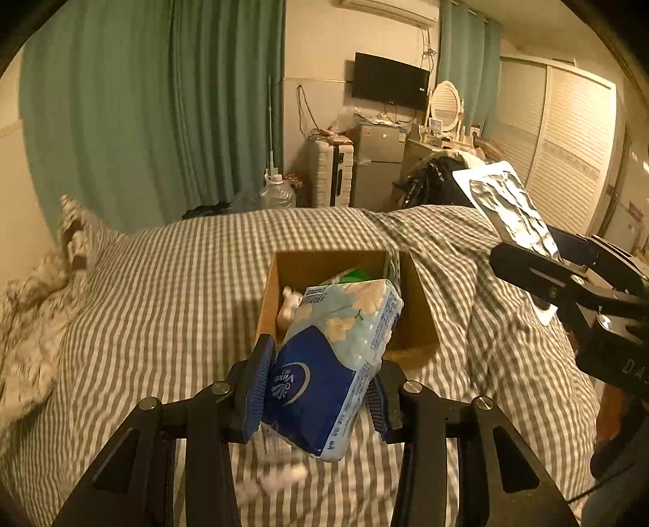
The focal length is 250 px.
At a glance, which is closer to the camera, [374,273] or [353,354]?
[353,354]

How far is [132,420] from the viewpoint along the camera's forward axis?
0.171ft

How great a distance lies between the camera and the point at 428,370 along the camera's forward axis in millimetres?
354

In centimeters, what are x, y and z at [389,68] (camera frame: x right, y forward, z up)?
(63.8, 150.6, 178.8)

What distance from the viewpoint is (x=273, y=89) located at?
63.70 inches

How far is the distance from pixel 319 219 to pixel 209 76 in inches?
74.62

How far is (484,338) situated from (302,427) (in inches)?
17.65

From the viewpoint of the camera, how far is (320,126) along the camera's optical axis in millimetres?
1855

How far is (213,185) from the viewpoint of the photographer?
2.047 metres

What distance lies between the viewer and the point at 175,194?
1.727 m

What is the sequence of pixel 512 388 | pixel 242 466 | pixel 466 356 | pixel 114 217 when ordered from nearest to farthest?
1. pixel 242 466
2. pixel 512 388
3. pixel 466 356
4. pixel 114 217

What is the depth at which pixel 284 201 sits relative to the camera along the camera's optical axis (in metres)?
1.618

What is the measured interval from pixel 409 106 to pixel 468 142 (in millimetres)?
787

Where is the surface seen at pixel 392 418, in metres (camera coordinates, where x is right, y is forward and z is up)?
(0.025, 0.067, -0.045)

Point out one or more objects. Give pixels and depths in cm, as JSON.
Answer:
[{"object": "blue Vinda tissue pack", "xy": [336, 365], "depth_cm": 8.6}, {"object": "open cardboard box", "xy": [418, 307], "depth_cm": 33.3}, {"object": "checked bed", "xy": [163, 291], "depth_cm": 44.7}]

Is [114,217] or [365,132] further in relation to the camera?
[365,132]

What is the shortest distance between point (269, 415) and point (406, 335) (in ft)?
1.074

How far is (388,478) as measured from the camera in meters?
0.228
